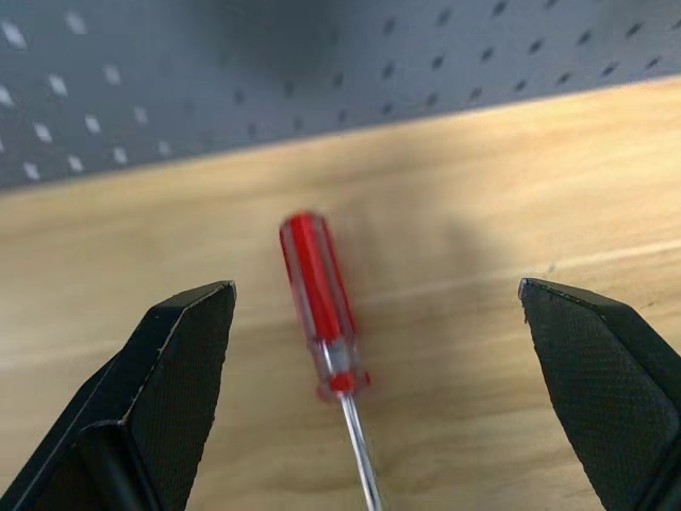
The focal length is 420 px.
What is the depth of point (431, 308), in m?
0.190
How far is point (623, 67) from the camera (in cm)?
22.0
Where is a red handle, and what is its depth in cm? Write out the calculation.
Position in the image: (318, 294)
Edge pixels: (297, 214), (347, 394)
Size in pixels = sqrt((347 - 297)^2 + (394 - 214)^2) = 187 px
Actual size: about 8.0 cm
Depth = focal length * actual size / size in pixels = 420 * 8.0 / 187 = 18.0 cm
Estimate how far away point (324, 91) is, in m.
0.209
